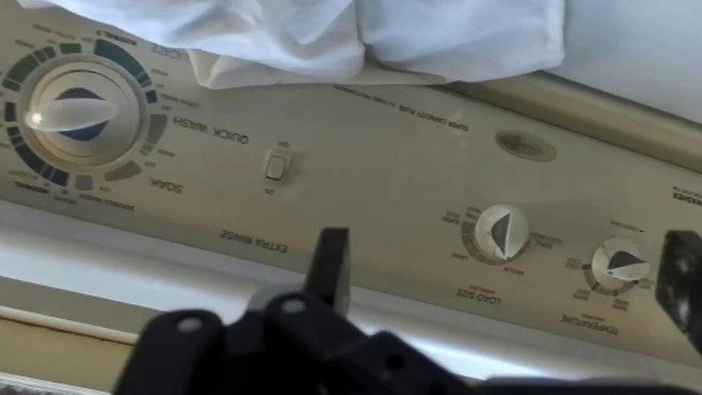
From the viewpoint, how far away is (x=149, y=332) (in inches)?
4.25

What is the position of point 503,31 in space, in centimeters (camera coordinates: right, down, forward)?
(9.3, -10.2, 34.8)

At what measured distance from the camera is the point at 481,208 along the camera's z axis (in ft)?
1.358

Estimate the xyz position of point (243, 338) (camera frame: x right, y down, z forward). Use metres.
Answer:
(-0.021, 0.027, 0.115)

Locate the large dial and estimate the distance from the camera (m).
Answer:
(80, 113), 0.361 m

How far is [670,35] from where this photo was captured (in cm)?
35.5

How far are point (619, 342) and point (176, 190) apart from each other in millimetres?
349

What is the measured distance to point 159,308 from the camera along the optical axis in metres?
0.392

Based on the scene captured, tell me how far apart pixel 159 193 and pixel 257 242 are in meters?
0.070

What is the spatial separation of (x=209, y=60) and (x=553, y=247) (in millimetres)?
274

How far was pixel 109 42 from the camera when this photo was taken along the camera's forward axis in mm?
368

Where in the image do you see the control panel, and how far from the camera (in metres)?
(389, 175), 0.403 metres

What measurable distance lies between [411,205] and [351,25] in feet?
0.464

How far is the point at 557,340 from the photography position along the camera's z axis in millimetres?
433

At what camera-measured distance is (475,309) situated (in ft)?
1.391

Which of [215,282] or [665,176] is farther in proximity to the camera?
[665,176]

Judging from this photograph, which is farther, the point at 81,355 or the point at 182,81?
the point at 81,355

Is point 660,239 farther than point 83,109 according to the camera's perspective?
Yes

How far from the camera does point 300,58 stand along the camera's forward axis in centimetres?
31.7
